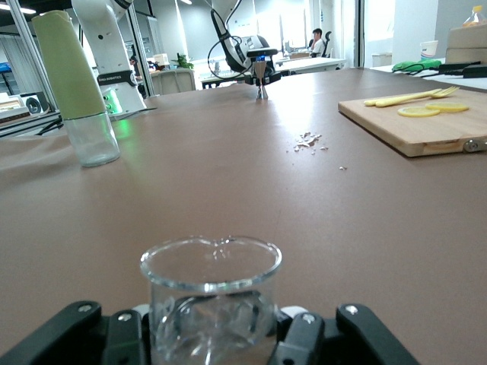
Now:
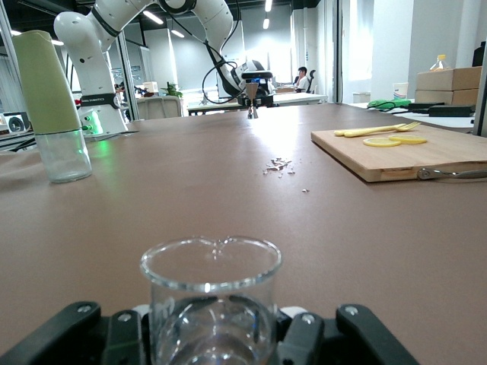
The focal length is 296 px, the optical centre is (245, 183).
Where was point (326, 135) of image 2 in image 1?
[356, 106]
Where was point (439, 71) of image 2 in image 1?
[475, 25]
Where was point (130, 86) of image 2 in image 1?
[143, 60]
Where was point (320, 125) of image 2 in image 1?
[345, 93]
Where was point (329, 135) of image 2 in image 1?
[358, 106]
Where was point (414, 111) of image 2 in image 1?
[446, 73]
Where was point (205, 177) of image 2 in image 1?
[235, 156]
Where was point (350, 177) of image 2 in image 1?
[388, 152]
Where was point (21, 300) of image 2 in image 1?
[82, 290]
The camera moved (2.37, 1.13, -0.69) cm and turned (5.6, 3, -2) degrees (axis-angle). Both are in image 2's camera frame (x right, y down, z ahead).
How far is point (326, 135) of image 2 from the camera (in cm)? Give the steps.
In image 1: (356, 106)
Lens distortion: small
Corrected for the turn = (356, 106) rotated by (-5.6, -3, 2) degrees = (339, 141)
Disparity in x = 339 - 326 = 13 px
Pixels from centre = 339 - 245 = 94 px
Depth = (focal length * move right - pixels from centre * move ahead) / disparity = (296 * 2.37 - 94 * (-0.69)) / 13 = (701.52 - (-64.86)) / 13 = 766.38 / 13 = 59.0 cm
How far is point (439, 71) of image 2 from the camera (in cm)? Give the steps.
In image 1: (475, 25)
Lens distortion: small
Corrected for the turn = (475, 25) rotated by (-5.6, -3, 2) degrees = (446, 73)
Disparity in x = 446 - 439 = 7 px, too small to triangulate
Depth ≈ 104.9 cm
